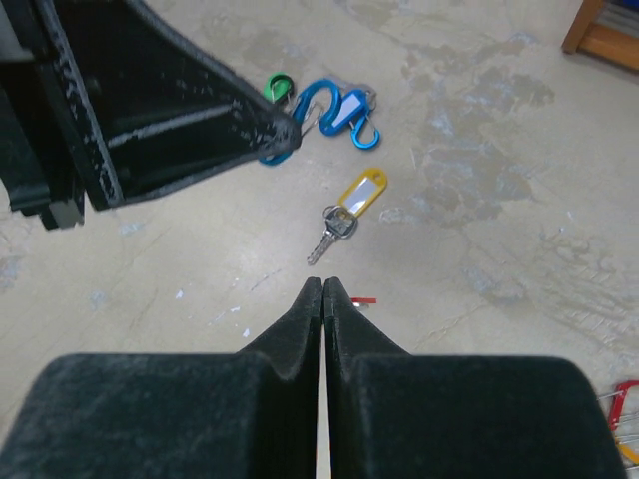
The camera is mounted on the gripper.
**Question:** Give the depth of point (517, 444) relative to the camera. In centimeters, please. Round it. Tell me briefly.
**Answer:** About 3 cm.

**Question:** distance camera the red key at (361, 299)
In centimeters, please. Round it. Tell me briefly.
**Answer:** About 30 cm.

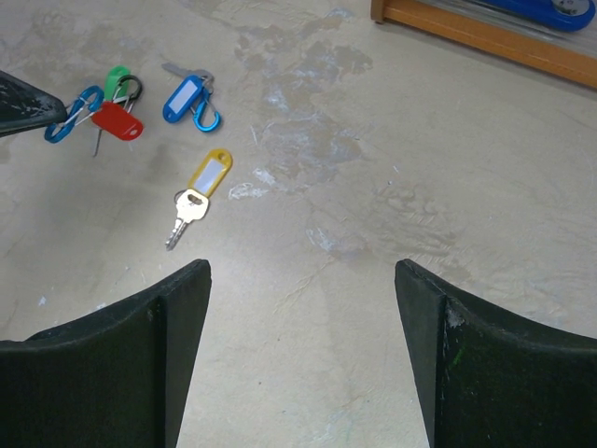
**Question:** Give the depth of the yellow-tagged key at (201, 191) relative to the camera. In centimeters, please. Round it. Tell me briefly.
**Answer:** About 31 cm.

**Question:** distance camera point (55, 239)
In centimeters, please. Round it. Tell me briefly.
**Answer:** About 32 cm.

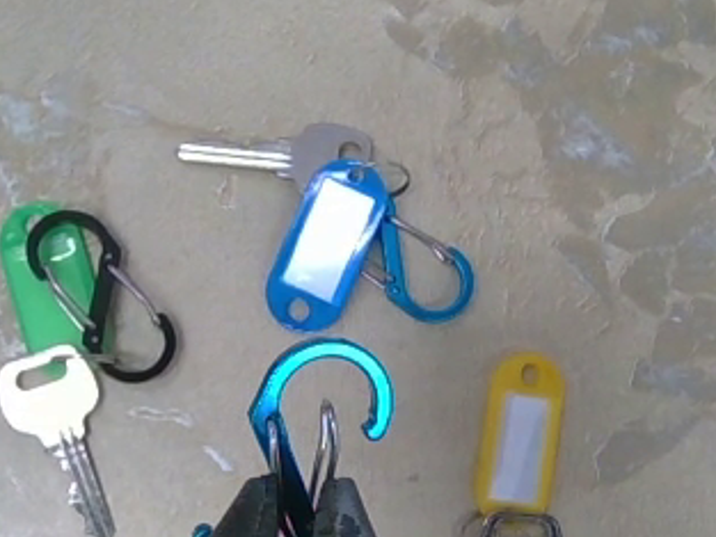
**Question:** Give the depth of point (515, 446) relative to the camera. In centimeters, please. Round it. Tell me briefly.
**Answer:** About 24 cm.

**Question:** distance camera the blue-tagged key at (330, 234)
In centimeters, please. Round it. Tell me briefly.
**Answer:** About 24 cm.

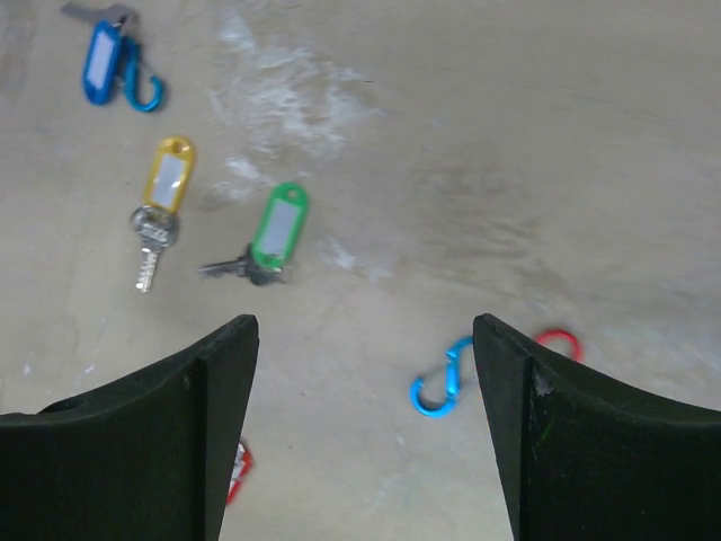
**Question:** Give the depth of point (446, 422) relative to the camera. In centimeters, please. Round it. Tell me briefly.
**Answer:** About 24 cm.

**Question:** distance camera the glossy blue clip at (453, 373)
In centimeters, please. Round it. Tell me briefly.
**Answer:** About 23 cm.

